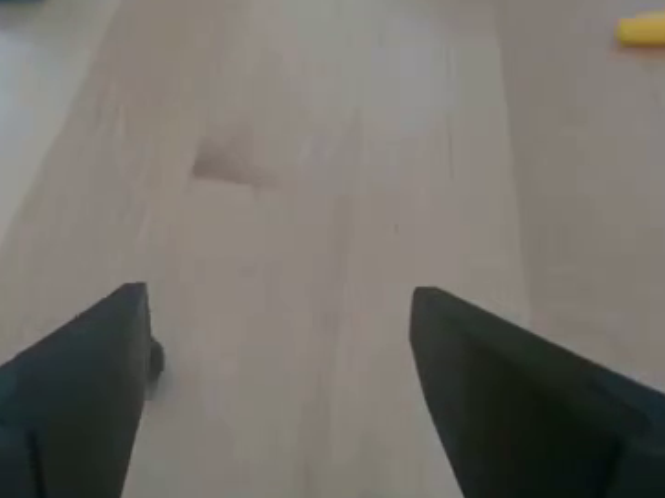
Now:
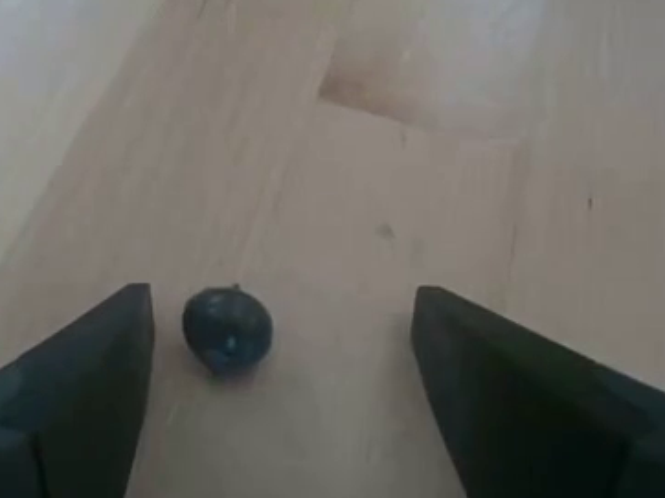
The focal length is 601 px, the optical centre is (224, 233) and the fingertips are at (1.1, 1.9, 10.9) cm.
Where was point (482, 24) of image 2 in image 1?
[309, 104]
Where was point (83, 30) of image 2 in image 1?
[5, 145]
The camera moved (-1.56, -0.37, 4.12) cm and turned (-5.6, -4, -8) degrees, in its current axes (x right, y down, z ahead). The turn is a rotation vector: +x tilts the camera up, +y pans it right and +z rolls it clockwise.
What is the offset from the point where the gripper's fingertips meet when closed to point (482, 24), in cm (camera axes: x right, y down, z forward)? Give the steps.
Match in image 1: (309, 104)
Lens distortion: small
Without the rotation = (309, 104) rotated by (5.6, 4, 8) degrees = (377, 56)
Parallax in x = 377 − 482 = -105 px
Pixels from centre = 377 − 224 = 153 px
Depth = (focal length × move right − pixels from centre × move ahead) ÷ parallax = (601 × (-1.56) − 153 × 4.12) ÷ (-105) = (-937.56 − 630.36) ÷ (-105) = -1567.92 ÷ (-105) = 14.9 cm
Right of the camera = (x − centre x) × depth ÷ focal length = (482 − 224) × 14.9 ÷ 601 = 6.4 cm
Down from the camera = (y − centre y) × depth ÷ focal length = (24 − 233) × 14.9 ÷ 601 = -5.2 cm
Offset = (right, down, depth) − fingertips = (6.4, -5.2, 14.9) − (1.1, 1.9, 10.9) = (5.3, -7.1, 4.0) cm
Between the fingers? no
